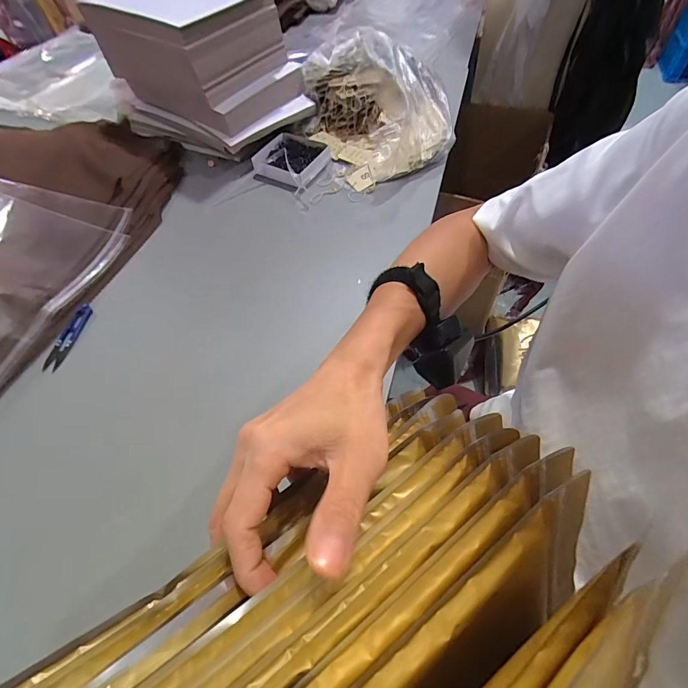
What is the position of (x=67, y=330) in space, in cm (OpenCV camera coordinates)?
(-37.1, -1.8, 53.4)

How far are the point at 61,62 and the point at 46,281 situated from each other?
0.906 meters

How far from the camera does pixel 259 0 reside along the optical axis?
66.7cm

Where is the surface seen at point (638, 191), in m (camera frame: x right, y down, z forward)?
(0.191, -0.099, 0.258)

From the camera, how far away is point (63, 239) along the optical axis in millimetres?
611

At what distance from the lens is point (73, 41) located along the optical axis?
39.22 inches

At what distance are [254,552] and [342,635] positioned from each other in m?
0.057

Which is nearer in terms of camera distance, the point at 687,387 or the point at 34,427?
the point at 687,387

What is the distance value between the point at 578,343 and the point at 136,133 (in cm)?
89.1

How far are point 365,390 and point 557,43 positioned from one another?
46.27 inches

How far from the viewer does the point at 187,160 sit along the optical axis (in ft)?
2.422

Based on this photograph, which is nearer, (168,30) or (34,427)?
(34,427)

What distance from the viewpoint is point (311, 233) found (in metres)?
0.627

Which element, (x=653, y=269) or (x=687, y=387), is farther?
(x=653, y=269)

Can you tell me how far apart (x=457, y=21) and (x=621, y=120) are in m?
0.526

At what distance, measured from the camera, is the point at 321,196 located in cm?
67.1

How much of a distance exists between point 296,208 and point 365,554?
563 millimetres

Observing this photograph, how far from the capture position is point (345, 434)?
21.8 centimetres

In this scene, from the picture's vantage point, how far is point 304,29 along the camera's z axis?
109.6 centimetres

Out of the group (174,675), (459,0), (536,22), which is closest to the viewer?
(174,675)

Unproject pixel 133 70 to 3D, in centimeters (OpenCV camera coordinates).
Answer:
(-38.2, -49.5, 72.2)

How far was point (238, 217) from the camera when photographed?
25.64 inches

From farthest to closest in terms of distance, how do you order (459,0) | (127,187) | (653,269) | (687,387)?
1. (459,0)
2. (127,187)
3. (653,269)
4. (687,387)
